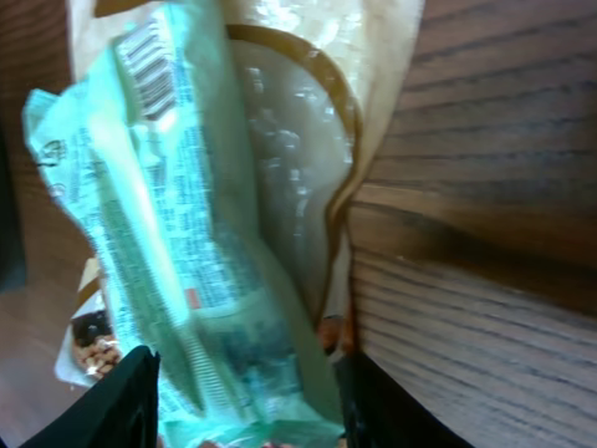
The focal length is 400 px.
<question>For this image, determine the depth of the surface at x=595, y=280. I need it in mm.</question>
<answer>98 mm</answer>
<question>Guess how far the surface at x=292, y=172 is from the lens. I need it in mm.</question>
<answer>112 mm</answer>
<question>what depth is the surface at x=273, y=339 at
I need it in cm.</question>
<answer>9.1 cm</answer>
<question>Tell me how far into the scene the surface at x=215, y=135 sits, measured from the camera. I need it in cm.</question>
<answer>9.6 cm</answer>
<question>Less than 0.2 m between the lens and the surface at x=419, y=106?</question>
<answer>yes</answer>
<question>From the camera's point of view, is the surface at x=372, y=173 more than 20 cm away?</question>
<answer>no</answer>
